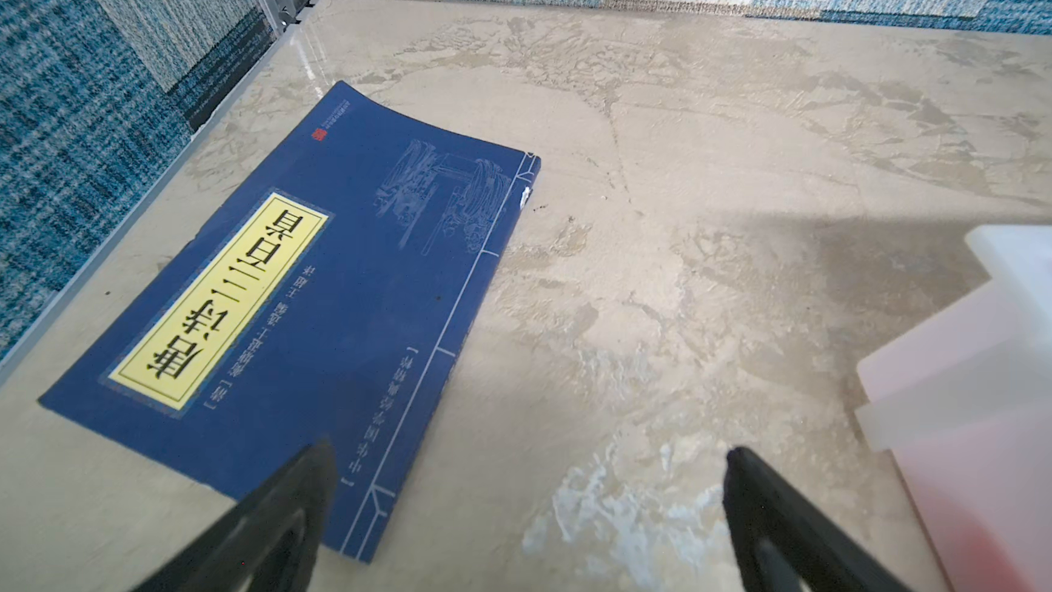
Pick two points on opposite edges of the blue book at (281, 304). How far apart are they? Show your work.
True size ≈ 18.9 cm
Endpoints: (204, 482), (371, 101)
Apparent size = √((371 − 204)² + (482 − 101)²) = 416 px
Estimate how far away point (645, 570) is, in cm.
13.6
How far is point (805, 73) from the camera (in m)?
0.302
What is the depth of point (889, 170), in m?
0.244
